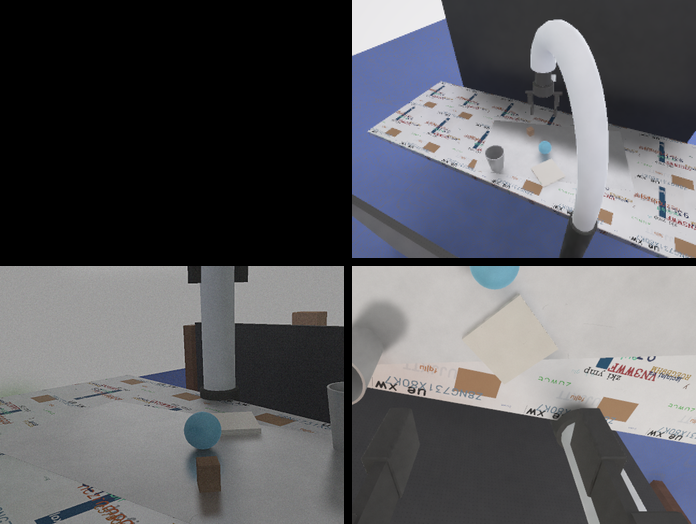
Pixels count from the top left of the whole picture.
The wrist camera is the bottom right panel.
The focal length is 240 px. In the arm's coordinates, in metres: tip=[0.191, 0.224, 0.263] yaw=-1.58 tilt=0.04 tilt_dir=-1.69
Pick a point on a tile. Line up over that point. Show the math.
Tile: pixel (510, 340)
Spot straight below the gripper: (487, 291)
Offset right in the picture ≈ 0.032 m
Offset up in the picture ≈ -0.066 m
Picture right, in the arm's axes = (cos(yaw), sin(yaw)) = (cos(-1.58), sin(-1.58)) = (-0.009, -1.000)
Picture up, in the arm's axes = (-sin(yaw), cos(yaw)) = (1.000, -0.009)
Move = offset right · picture right + offset up · picture up = 0.032 · (-0.009, -1.000) + (-0.066) · (1.000, -0.009) = (-0.066, -0.031) m
New position = tip + move = (0.191, 0.224) + (-0.066, -0.031) = (0.125, 0.193) m
Length of the move = √((-0.066)² + (-0.031)²) = 0.073 m
Lined up to begin with (within 0.02 m)? 0.073 ≥ 0.02, so no
